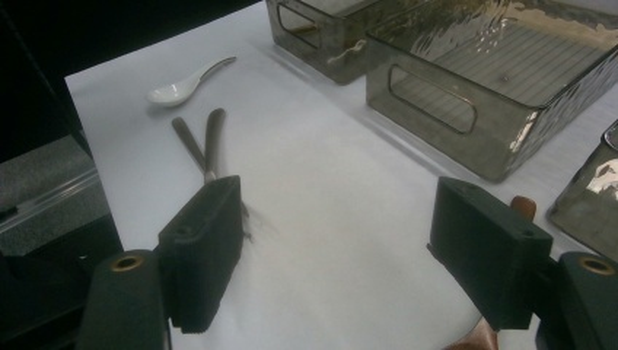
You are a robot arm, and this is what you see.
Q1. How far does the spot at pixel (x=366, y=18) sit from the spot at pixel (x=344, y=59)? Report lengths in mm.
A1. Roughly 44 millimeters in a straight line.

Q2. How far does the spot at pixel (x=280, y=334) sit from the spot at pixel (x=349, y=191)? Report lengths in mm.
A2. Roughly 119 millimeters in a straight line.

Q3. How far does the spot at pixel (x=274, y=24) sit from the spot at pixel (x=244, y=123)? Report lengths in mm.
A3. Roughly 156 millimeters in a straight line.

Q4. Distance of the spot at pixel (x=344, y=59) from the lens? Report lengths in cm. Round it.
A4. Approximately 33 centimeters.

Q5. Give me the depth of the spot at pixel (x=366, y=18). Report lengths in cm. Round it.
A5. 31 centimeters or so.

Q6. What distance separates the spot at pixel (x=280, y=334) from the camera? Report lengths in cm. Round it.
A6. Looks like 20 centimeters.

